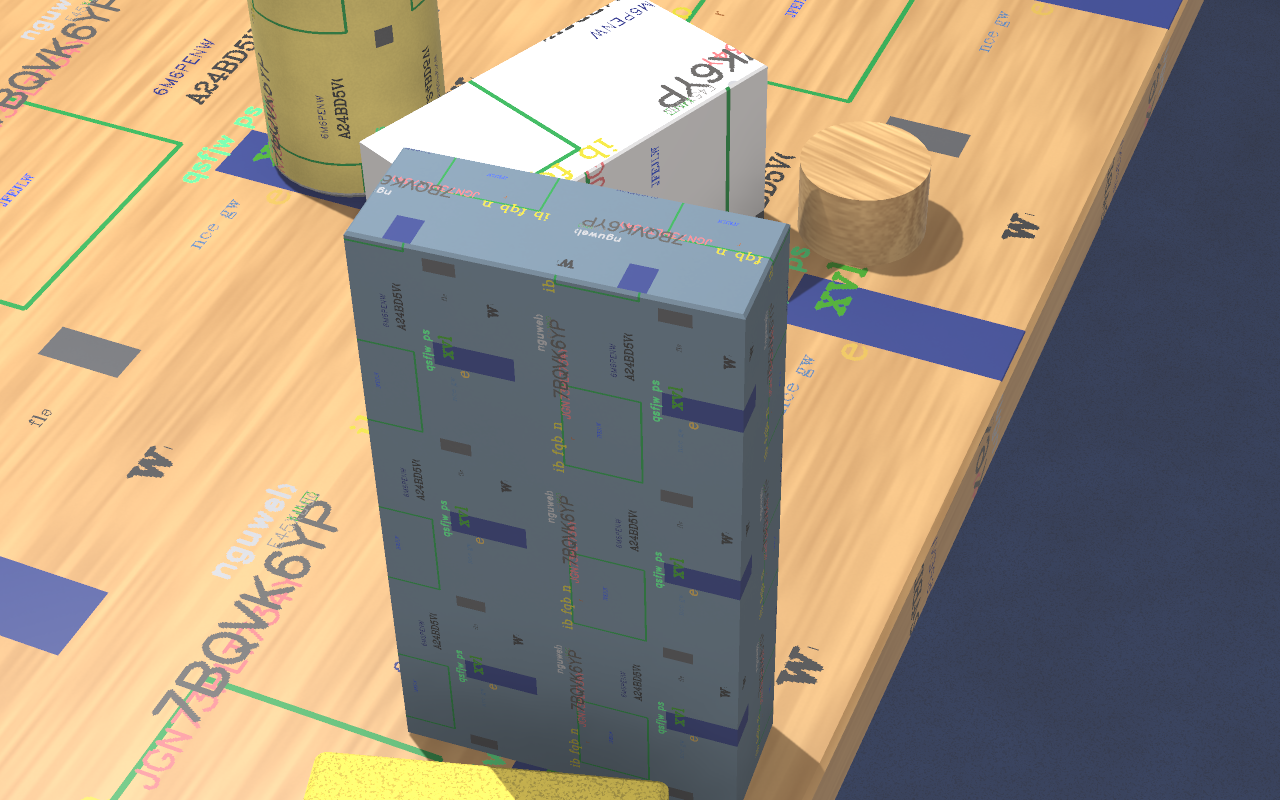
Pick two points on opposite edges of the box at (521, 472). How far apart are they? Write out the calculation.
True span ≈ 10.3 cm
Edge pixels: (374, 467), (780, 482)
Span in the image = √((780 − 374)² + (482 − 467)²) = 406 px
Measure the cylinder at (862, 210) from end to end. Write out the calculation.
True span ≈ 5.3 cm
Edge pixels: (860, 265), (867, 122)
Span in the image = √((867 − 860)² + (265 − 122)²) = 143 px
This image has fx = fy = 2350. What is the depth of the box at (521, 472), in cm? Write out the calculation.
Depth = focal length × true span ÷ span in the image = 2350 × 10.3 ÷ 406 = 59.6 cm
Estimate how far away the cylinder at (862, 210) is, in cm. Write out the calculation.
Depth = focal length × true span ÷ span in the image = 2350 × 5.3 ÷ 143 = 87.1 cm
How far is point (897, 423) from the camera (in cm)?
76.1
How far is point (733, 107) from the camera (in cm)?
78.0
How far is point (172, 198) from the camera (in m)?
0.854
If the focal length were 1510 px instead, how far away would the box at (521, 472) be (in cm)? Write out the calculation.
Depth = focal length × true span ÷ span in the image = 1510 × 10.3 ÷ 406 = 38.3 cm
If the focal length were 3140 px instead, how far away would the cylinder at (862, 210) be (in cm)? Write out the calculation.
Depth = focal length × true span ÷ span in the image = 3140 × 5.3 ÷ 143 = 116.4 cm
